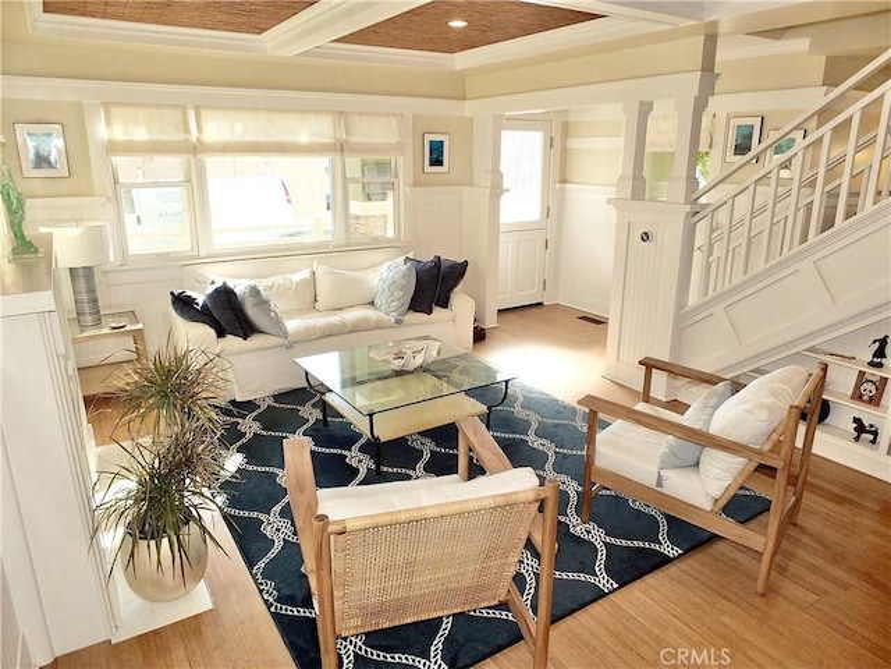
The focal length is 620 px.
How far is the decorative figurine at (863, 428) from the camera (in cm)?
346.9
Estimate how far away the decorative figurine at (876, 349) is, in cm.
341.4
